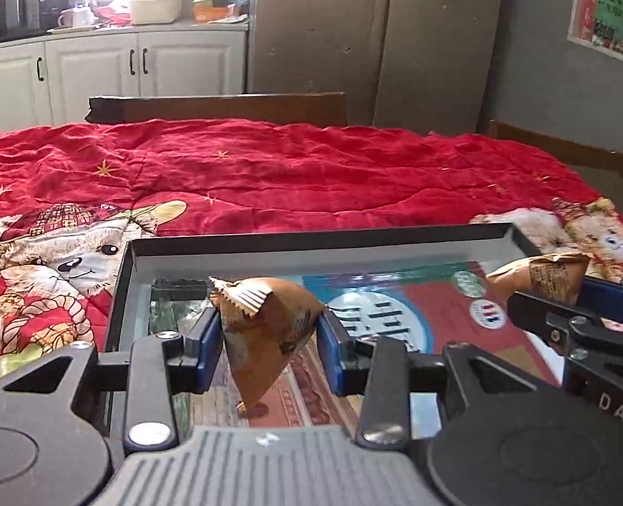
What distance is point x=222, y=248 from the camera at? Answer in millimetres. 271 millimetres
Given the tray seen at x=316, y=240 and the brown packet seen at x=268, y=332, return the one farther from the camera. the tray
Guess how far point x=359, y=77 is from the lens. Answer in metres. 1.31 metres
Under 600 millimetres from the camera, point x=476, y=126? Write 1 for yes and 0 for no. 0
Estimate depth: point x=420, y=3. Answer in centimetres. 117 centimetres
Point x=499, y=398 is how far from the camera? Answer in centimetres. 7 centimetres
